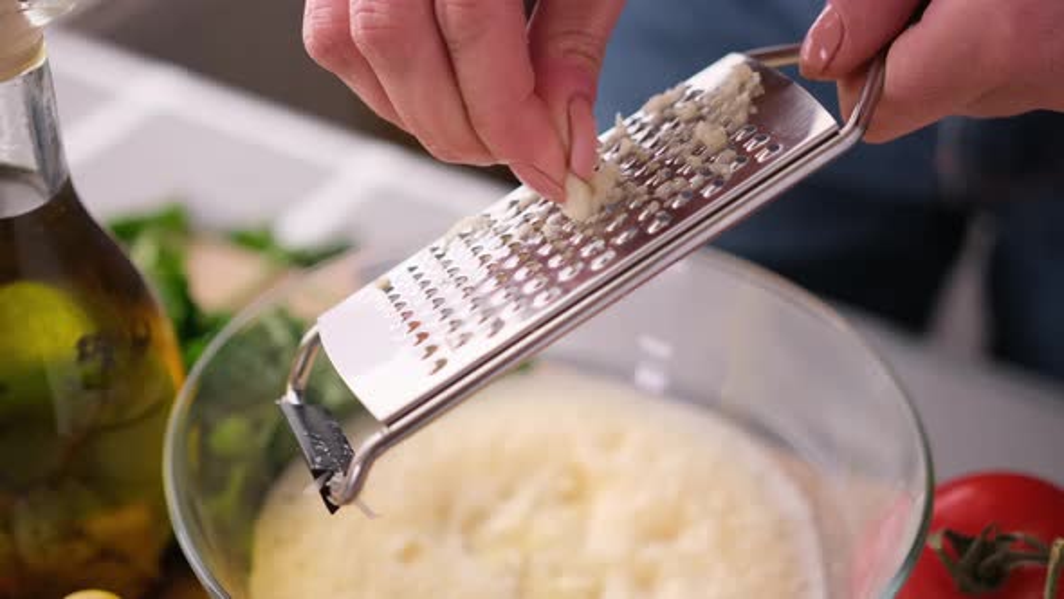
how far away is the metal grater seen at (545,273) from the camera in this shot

51.3 cm

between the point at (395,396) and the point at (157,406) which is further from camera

the point at (157,406)

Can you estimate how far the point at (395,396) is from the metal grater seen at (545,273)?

5.9 cm

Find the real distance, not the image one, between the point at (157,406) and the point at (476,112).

16.7 cm

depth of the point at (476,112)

50.4 cm

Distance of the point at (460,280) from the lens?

53.0 cm

